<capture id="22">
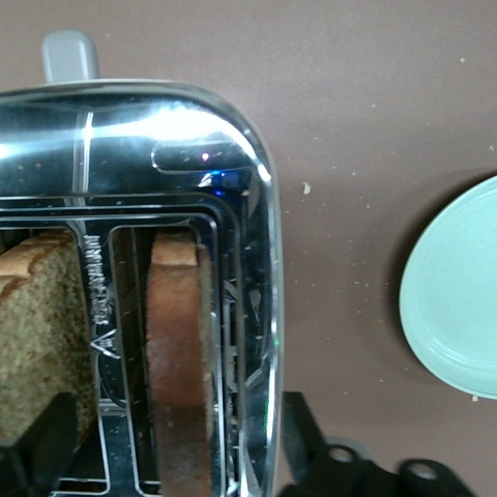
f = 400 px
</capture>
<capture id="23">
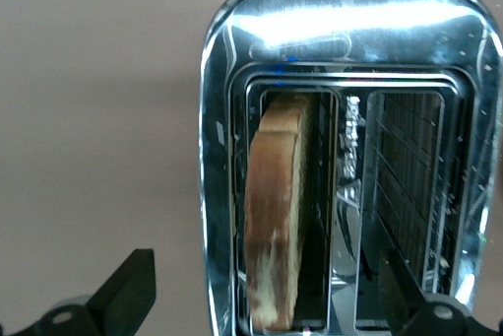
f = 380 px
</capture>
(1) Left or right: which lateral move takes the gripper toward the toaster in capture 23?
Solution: right
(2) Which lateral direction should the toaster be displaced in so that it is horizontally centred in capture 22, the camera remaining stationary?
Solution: right
